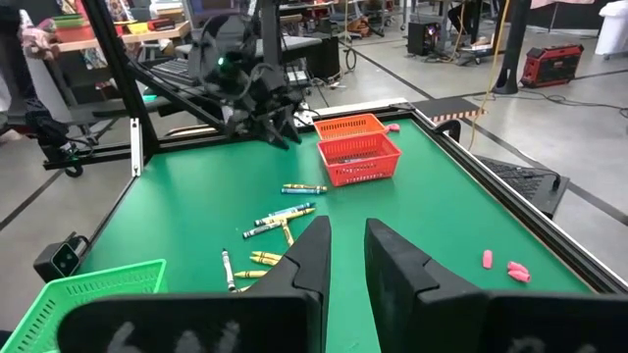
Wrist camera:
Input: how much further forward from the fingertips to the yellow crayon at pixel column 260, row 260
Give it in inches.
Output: 12.0
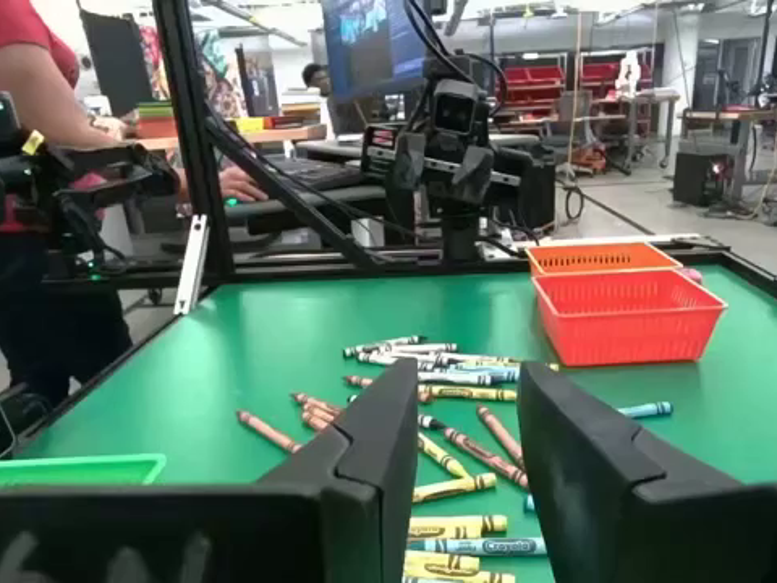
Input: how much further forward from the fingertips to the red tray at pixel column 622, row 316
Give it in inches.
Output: 14.6
